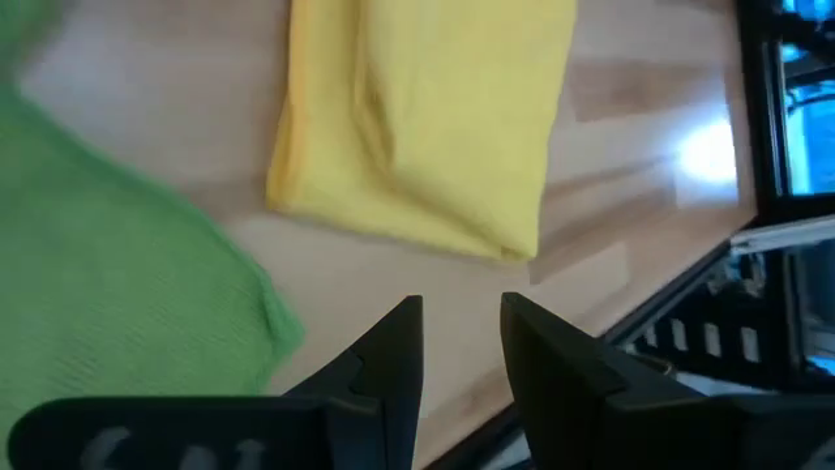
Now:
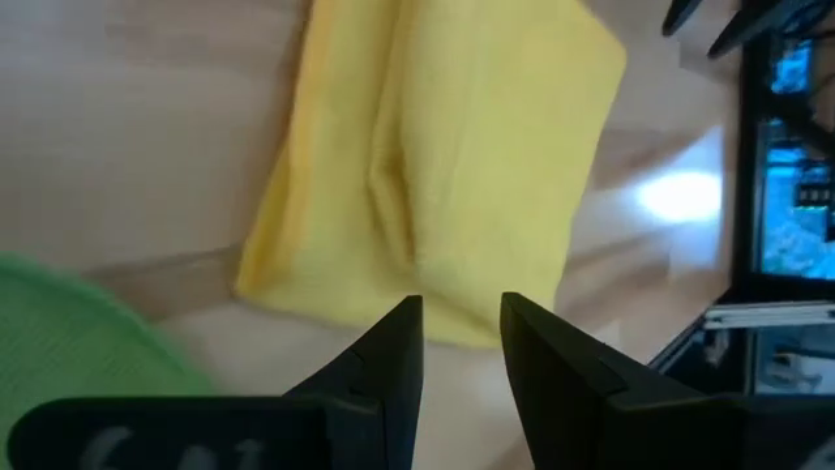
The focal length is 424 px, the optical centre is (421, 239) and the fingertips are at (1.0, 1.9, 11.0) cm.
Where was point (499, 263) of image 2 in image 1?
[477, 177]
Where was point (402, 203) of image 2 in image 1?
[382, 130]
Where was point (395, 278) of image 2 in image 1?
[386, 192]
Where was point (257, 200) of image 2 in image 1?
[272, 134]
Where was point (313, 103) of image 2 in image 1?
[303, 62]
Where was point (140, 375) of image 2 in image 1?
[215, 267]
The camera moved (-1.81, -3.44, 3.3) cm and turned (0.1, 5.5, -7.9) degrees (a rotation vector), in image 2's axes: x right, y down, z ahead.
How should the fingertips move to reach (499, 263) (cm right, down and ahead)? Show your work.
Match in image 1: (477, 177)
Lens distortion: small
With the camera's turn undone = (477, 177) rotated by (-0.1, -5.5, 7.9) degrees = (444, 184)
Parallax in y = 184 - 263 = -79 px
Pixels from centre = 184 - 239 = -55 px
Depth = (focal length × move down - pixels from centre × move ahead) / parallax = (424 × (-3.44) - (-55) × 3.3) / (-79) = (-1458.56 - (-181.5)) / (-79) = -1277.06 / (-79) = 16.2 cm
Right of the camera = (x - centre x) × depth / focal length = (499 - 421) × 16.2 / 424 = 3.0 cm
Down from the camera = (y - centre y) × depth / focal length = (263 - 239) × 16.2 / 424 = 0.9 cm
From the fingertips = (right, down, depth) - fingertips = (3.0, 0.9, 16.2) - (1.0, 1.9, 11.0) = (2.0, -1.0, 5.2) cm
Is that point where the fingertips would close? no
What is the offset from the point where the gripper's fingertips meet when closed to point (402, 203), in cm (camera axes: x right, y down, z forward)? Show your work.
Match in image 1: (382, 130)
Lens distortion: small
With the camera's turn undone = (382, 130) rotated by (-0.1, -5.5, 7.9) degrees = (356, 122)
Parallax in y = 122 - 203 = -81 px
Pixels from centre = 122 - 239 = -117 px
Depth = (focal length × move down - pixels from centre × move ahead) / parallax = (424 × (-3.44) - (-117) × 3.3) / (-81) = (-1458.56 - (-386.1)) / (-81) = -1072.46 / (-81) = 13.2 cm
Right of the camera = (x - centre x) × depth / focal length = (402 - 421) × 13.2 / 424 = -0.6 cm
Down from the camera = (y - centre y) × depth / focal length = (203 - 239) × 13.2 / 424 = -1.1 cm
From the fingertips = (right, down, depth) - fingertips = (-0.6, -1.1, 13.2) - (1.0, 1.9, 11.0) = (-1.6, -3.0, 2.2) cm
Is that point where the fingertips would close? no
